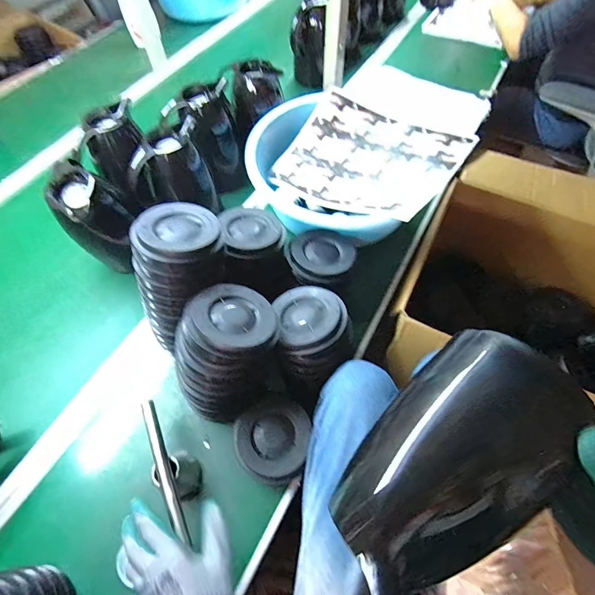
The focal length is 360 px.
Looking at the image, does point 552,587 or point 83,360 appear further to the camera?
point 83,360

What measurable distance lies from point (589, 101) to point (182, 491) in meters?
1.455

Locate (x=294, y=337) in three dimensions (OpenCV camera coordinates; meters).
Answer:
(-0.005, 0.056, 0.506)

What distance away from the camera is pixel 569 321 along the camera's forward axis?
0.883 m

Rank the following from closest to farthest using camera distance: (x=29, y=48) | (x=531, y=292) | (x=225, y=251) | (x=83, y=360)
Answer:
(x=225, y=251)
(x=83, y=360)
(x=531, y=292)
(x=29, y=48)

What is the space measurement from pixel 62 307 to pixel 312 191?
21.17 inches

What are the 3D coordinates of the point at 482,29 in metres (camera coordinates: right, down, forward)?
(0.622, -0.903, 1.199)

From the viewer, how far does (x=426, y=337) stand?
0.614 meters

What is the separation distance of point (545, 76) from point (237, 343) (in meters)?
1.332

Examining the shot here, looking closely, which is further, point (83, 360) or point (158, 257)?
point (83, 360)

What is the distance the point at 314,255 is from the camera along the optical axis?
0.603m

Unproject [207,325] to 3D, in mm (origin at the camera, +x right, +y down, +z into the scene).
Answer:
(-111, 35, 440)

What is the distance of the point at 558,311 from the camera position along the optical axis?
89.3 cm

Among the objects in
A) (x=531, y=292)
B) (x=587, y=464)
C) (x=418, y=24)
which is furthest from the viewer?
(x=418, y=24)

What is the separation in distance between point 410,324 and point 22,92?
115.2cm

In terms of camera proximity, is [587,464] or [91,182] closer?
[587,464]

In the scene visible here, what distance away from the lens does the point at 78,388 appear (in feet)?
2.062

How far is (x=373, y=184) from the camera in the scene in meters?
0.685

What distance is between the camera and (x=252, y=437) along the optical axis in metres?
0.514

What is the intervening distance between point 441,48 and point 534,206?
684mm

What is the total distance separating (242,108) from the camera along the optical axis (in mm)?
771

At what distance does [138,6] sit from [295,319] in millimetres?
1097

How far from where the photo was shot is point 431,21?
126.4 cm
